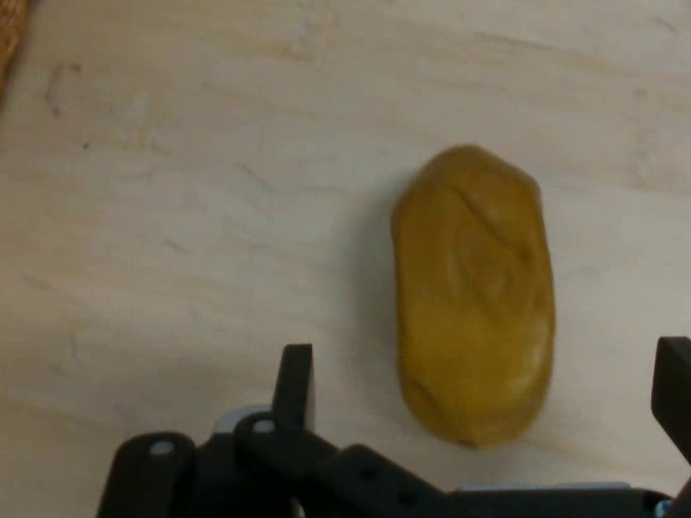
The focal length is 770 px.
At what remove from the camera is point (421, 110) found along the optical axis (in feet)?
0.92

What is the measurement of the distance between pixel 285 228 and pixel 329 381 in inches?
2.20

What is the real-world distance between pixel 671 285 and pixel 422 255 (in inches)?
3.77

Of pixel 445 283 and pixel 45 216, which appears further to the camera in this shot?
pixel 45 216

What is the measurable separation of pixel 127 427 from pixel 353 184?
0.11 meters

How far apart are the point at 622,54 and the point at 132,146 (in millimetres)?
180

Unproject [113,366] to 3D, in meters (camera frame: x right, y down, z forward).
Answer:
(-0.077, 0.036, 0.258)

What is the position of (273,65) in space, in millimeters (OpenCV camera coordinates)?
(-27, -71, 288)

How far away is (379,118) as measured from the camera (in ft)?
0.92

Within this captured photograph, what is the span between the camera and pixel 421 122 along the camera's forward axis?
0.28 m

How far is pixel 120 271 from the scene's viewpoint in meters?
0.27

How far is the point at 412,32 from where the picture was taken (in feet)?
0.95

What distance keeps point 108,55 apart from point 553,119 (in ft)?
0.54

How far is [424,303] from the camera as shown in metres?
0.22

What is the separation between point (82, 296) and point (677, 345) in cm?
18.8

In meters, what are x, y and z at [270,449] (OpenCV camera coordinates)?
(-0.012, 0.032, 0.128)

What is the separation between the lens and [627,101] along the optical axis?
278mm

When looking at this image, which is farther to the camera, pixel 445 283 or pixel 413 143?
pixel 413 143

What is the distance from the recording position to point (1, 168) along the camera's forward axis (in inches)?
11.04

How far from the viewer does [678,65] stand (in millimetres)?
281
